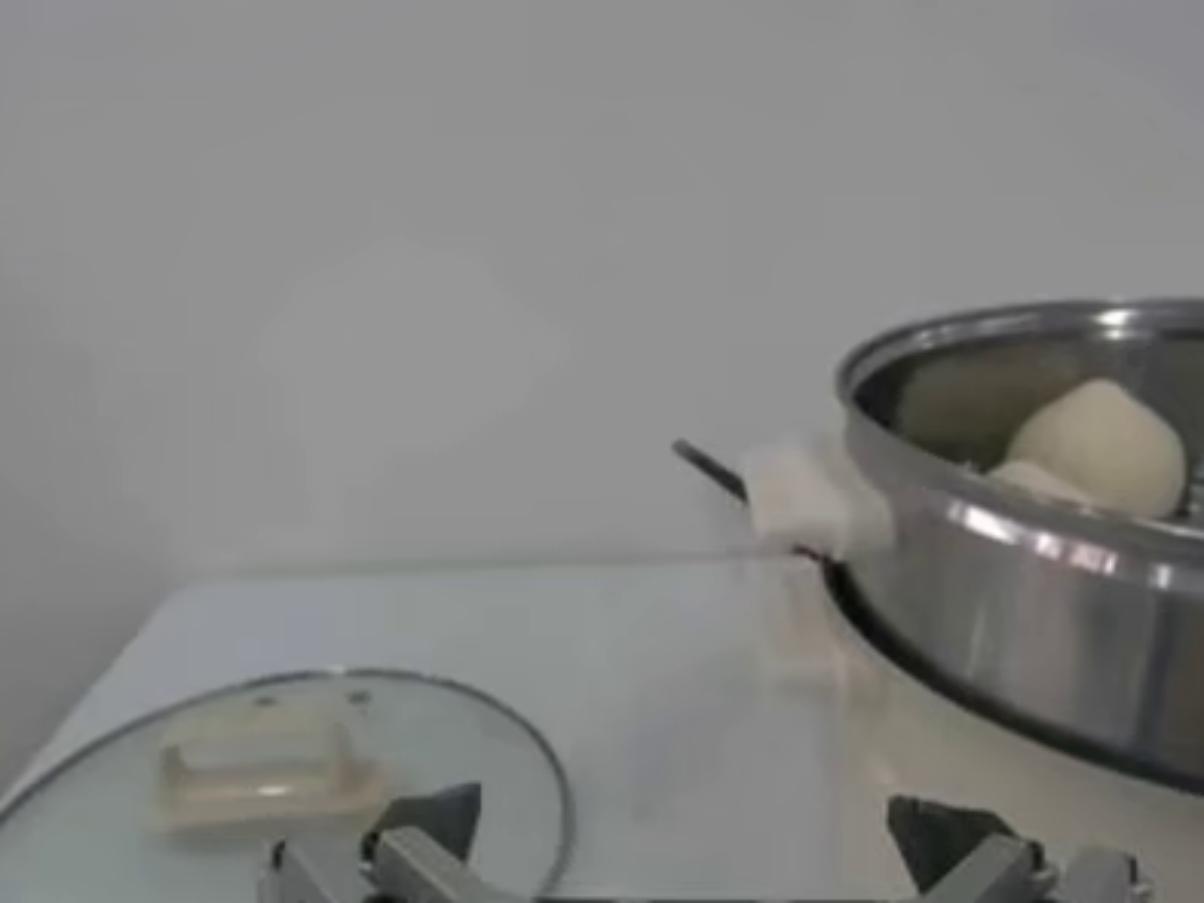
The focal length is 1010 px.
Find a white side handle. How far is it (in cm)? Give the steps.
Position in the image: (822, 509)
Opposite edges: (753, 512), (873, 488)
Size in the image = sqrt((873 - 753)^2 + (512 - 488)^2) = 122 px
Actual size ≈ 4.0 cm
Depth = focal length * actual size / size in the image = 1010 * 4.0 / 122 = 33.1 cm
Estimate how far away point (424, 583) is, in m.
0.713
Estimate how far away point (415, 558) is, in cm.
72.6
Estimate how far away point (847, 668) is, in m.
0.347
